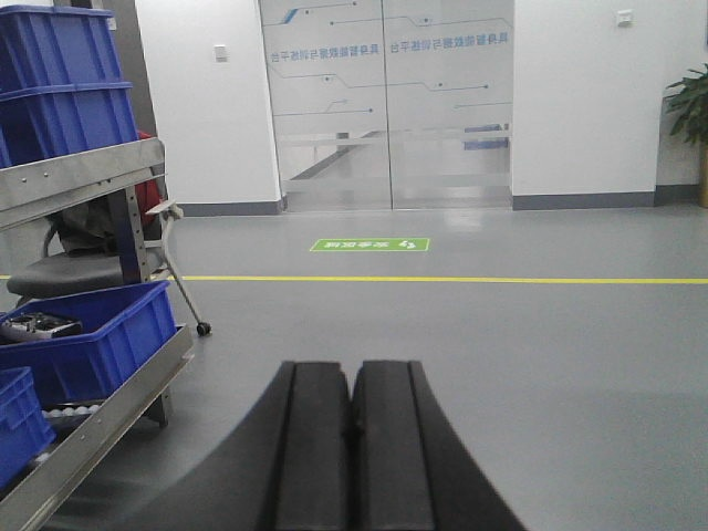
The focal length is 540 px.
Estimate the distance between the camera and the chair at x=89, y=266. Answer in feet. Number only.
6.1

Estimate the distance between the camera and the spot at pixel x=254, y=354. Answer in feet. Number only.
6.9

Estimate the distance between the camera and the spot at pixel x=137, y=271. Answer in feet. Number only.
5.1

Estimate the distance between the camera and the spot at pixel x=52, y=48. Answer in feet. Number only.
4.0

Estimate the distance between the camera and the metal rack at x=77, y=183. Answer in feet. Number only.
3.9

Estimate the distance between the camera and the spot at pixel x=699, y=402. Answer in feet. Number only.
5.3

